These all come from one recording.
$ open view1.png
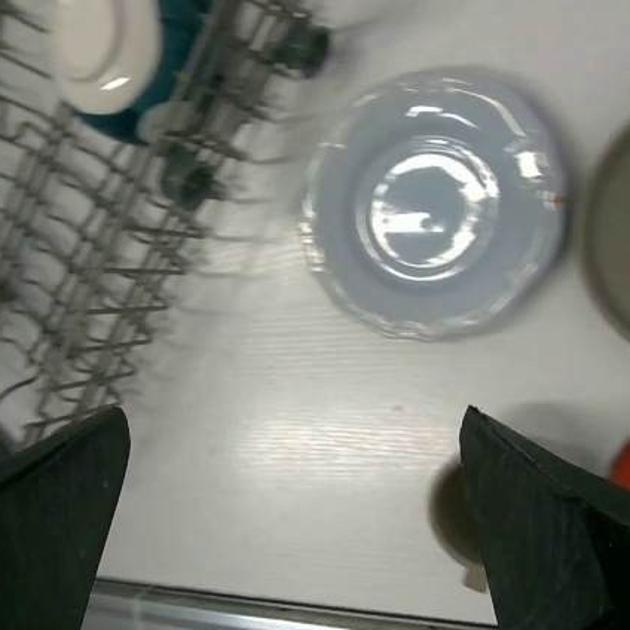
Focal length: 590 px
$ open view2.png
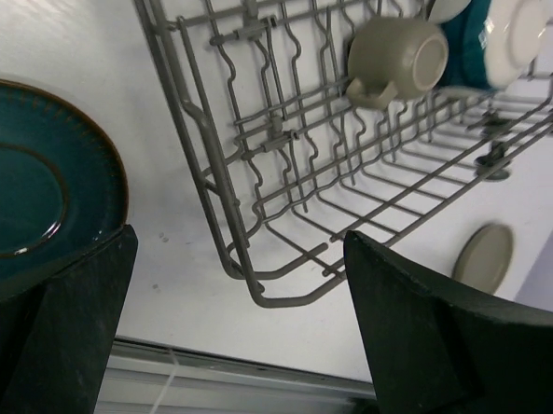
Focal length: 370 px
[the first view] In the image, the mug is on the left.
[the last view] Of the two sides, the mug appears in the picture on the right.
